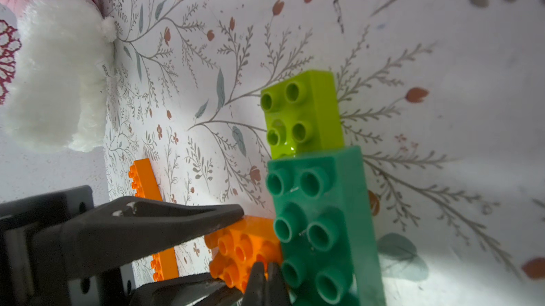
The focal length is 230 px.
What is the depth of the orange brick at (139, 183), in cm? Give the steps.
Real span: about 3.4 cm
Edge pixels: (131, 186), (155, 178)
Span in pixels = sqrt((155 - 131)^2 + (186 - 178)^2) = 25 px
Distance from the camera = focal length * real span / span in pixels = 230 * 3.4 / 25 = 31.3 cm
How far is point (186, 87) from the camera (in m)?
0.215
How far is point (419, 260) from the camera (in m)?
0.095
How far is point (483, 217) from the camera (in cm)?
7.9
